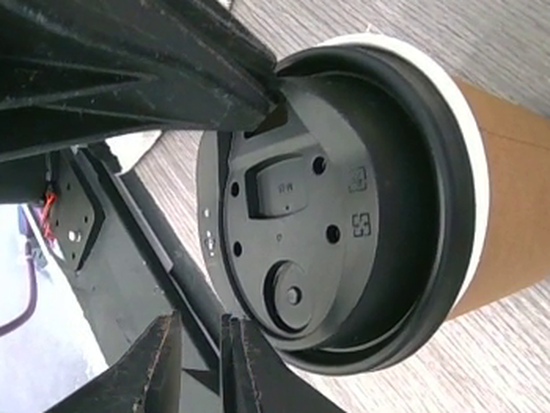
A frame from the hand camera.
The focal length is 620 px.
Which is at less depth: the spot at pixel (470, 55) or the spot at pixel (13, 168)? The spot at pixel (470, 55)
Find out if the spot at pixel (385, 300) is farther than 4 in from the camera
Answer yes or no. Yes
Would you say the spot at pixel (272, 391) sits under 2 in away from the camera? Answer yes or no. No
Which lies at the greater depth: the spot at pixel (410, 398) or the spot at pixel (390, 189)? The spot at pixel (410, 398)
